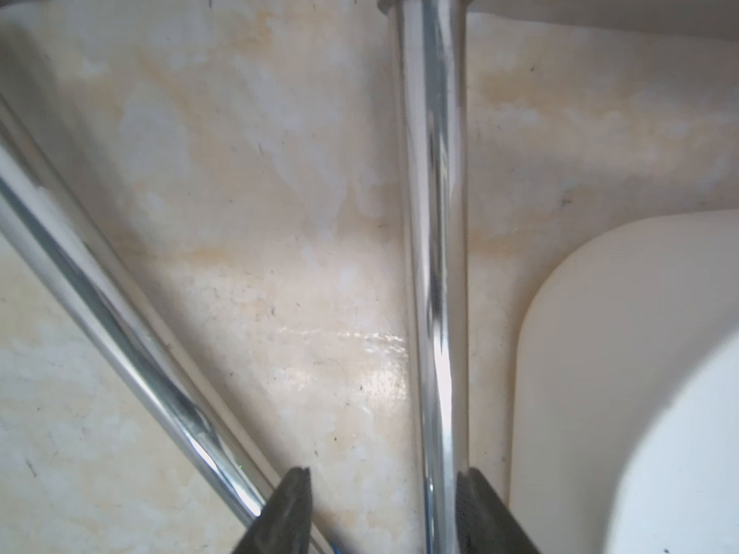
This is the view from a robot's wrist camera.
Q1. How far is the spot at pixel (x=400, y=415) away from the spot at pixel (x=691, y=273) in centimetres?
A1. Approx. 11.6 cm

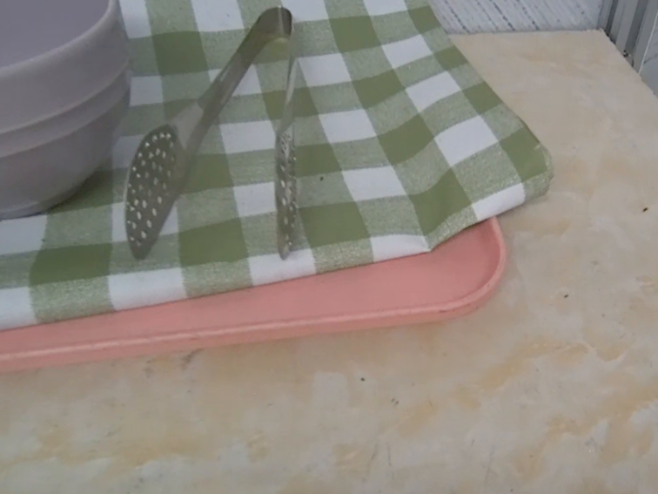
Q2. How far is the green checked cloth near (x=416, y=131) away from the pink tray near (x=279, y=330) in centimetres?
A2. Approx. 11.8 cm

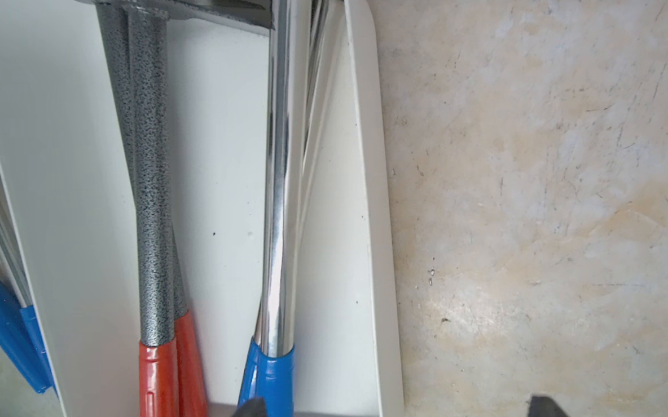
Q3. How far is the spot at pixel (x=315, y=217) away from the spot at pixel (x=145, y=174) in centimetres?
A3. Approx. 11.7 cm

